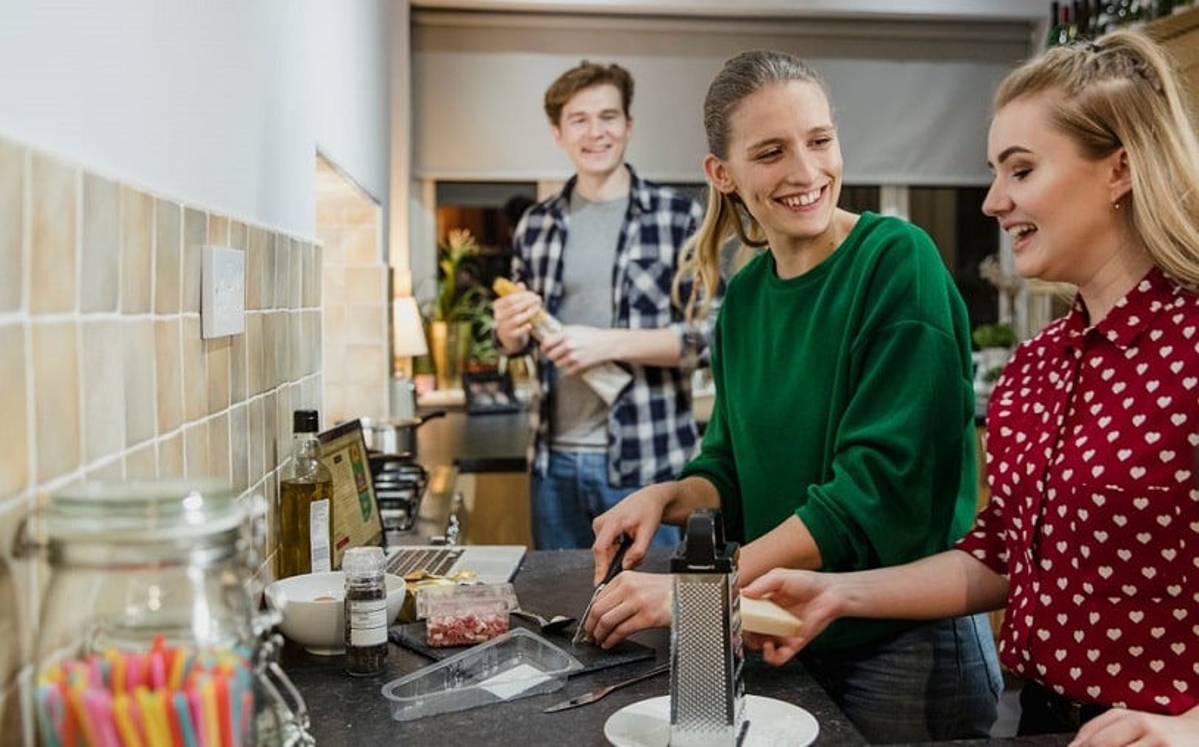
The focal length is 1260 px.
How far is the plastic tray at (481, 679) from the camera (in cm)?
136.8
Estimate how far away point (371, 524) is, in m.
1.94
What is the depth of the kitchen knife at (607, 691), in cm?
131.6
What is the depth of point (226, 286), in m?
1.39
